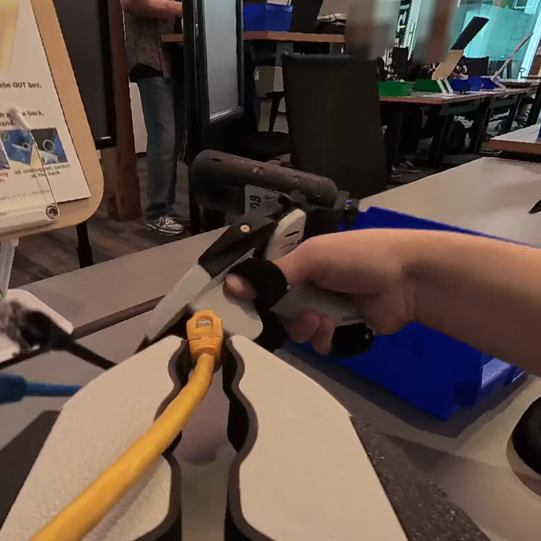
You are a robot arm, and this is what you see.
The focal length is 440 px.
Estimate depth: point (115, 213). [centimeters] ~324.3 cm
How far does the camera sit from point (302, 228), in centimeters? ~34.7 cm
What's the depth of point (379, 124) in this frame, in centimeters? ~161.9 cm
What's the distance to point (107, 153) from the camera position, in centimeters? ~308.9 cm
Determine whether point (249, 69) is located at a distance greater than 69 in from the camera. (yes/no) yes
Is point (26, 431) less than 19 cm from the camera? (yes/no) yes
